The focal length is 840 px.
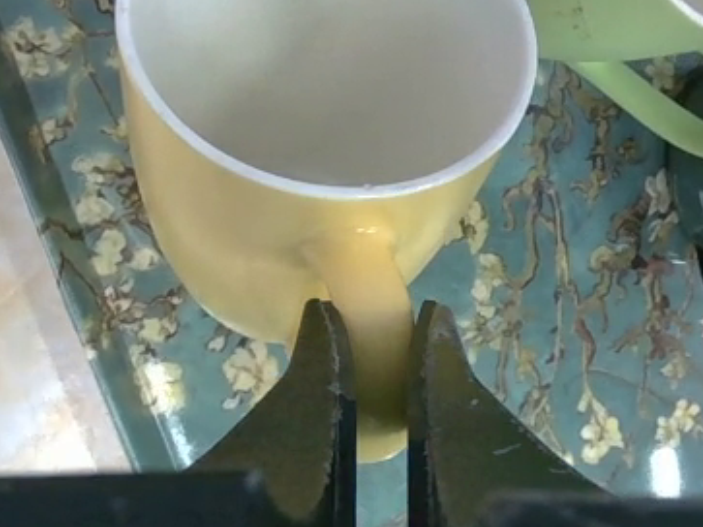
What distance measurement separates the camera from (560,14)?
21.7 cm

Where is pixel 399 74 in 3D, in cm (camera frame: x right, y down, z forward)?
(1.1, -4.4, 19.2)

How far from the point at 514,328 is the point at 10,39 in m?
0.187

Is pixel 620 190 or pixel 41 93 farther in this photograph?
pixel 620 190

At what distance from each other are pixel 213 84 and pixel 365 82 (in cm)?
3.6

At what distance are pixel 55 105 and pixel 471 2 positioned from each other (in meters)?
0.125

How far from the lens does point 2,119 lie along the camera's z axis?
220mm

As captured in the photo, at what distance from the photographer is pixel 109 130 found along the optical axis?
0.788ft

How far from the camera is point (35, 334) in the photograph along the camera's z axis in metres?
0.243

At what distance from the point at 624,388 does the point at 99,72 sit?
0.725 ft

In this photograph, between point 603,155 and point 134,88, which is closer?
point 134,88

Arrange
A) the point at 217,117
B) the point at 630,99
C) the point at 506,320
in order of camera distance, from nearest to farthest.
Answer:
the point at 217,117
the point at 630,99
the point at 506,320

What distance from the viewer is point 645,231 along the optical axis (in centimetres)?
31.9

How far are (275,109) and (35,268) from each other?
0.089 m

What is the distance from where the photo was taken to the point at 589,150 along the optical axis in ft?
0.999

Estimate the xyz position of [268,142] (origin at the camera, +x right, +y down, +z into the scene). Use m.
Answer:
(-0.020, -0.030, 0.206)

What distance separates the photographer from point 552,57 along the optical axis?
25.2cm

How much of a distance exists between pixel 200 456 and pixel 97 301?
0.167 metres

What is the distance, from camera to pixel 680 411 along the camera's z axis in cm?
33.5

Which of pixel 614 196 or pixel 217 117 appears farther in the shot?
pixel 614 196

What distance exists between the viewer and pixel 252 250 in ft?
0.512

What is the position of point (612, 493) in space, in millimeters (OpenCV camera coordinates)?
(22, 19, 70)

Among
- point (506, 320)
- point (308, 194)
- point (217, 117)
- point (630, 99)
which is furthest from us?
point (506, 320)
